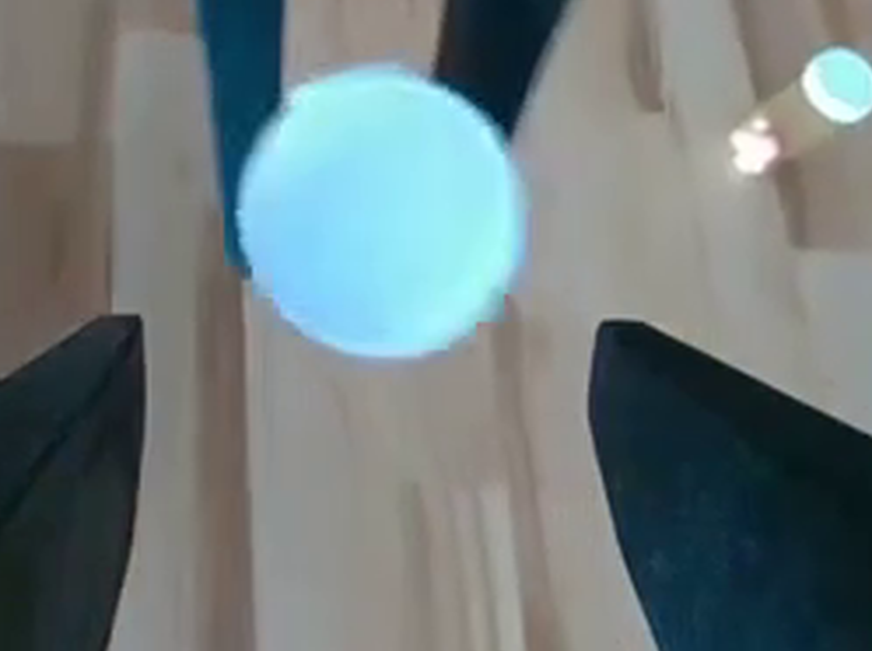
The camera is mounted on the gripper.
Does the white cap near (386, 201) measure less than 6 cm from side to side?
yes
